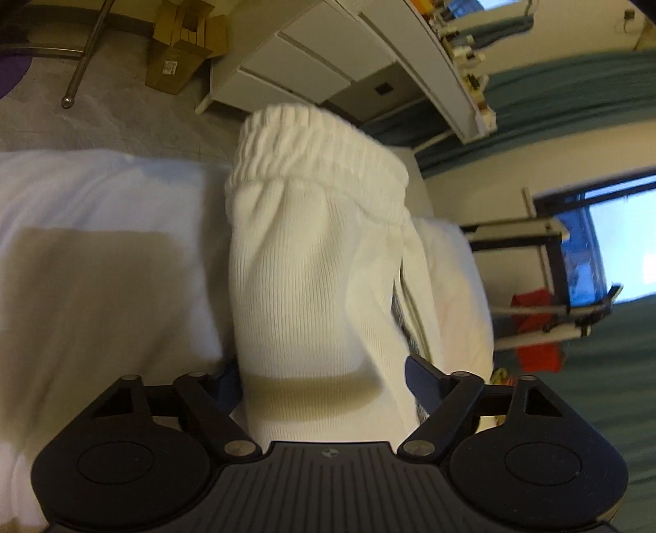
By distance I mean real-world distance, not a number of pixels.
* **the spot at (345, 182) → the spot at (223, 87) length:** 981 millimetres
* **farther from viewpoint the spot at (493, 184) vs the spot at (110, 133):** the spot at (493, 184)
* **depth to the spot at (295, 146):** 132 millimetres
